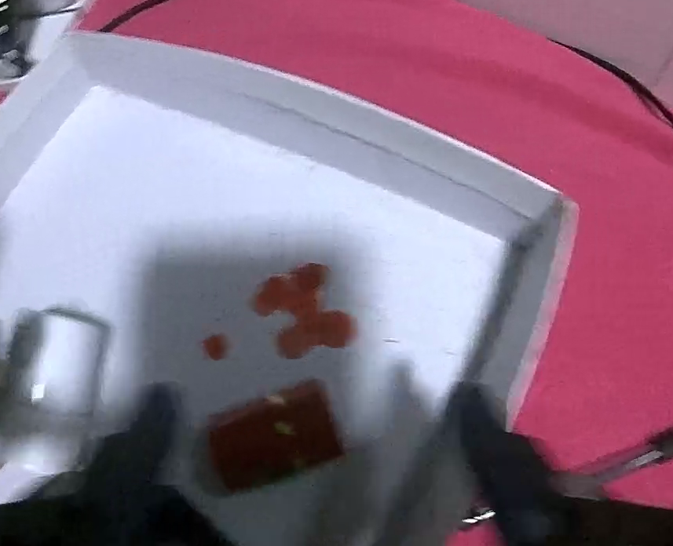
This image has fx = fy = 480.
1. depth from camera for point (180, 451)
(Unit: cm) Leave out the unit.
16.7
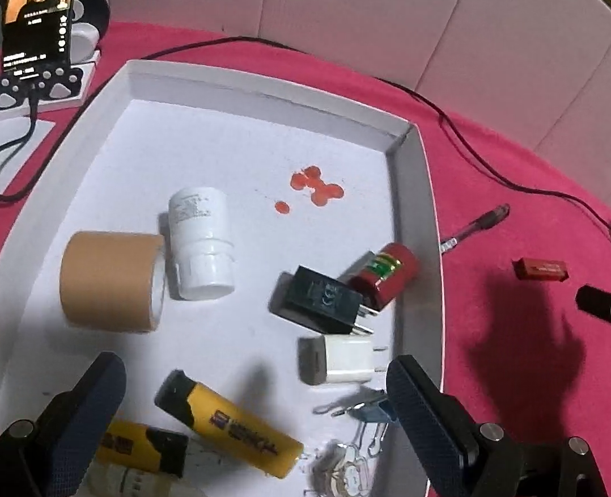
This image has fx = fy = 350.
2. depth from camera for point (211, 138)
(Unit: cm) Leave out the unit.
26.3
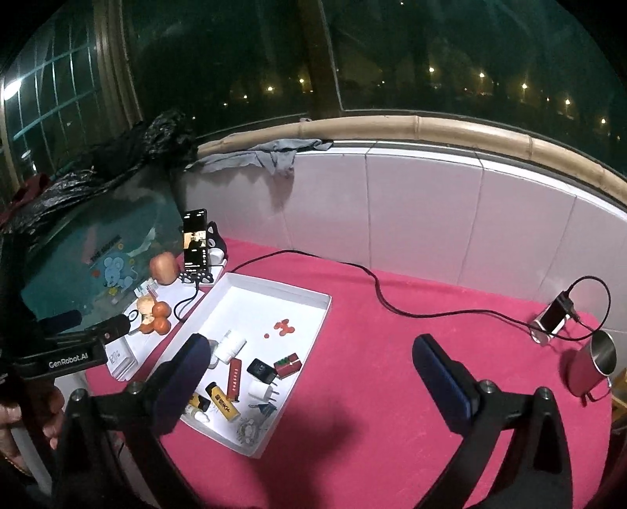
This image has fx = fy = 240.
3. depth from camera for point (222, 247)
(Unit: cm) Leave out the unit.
58.8
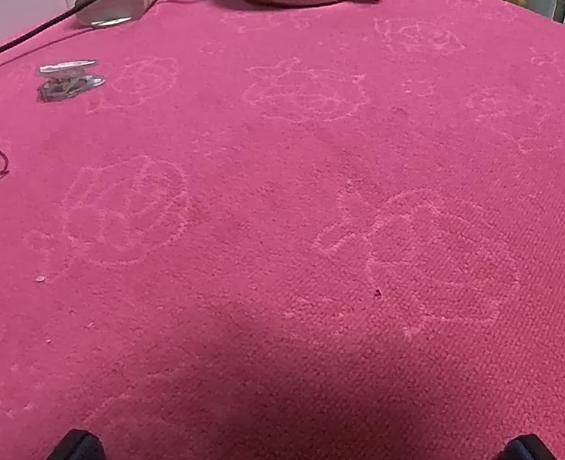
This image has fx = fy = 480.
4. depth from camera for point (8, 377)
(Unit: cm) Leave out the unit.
11.9
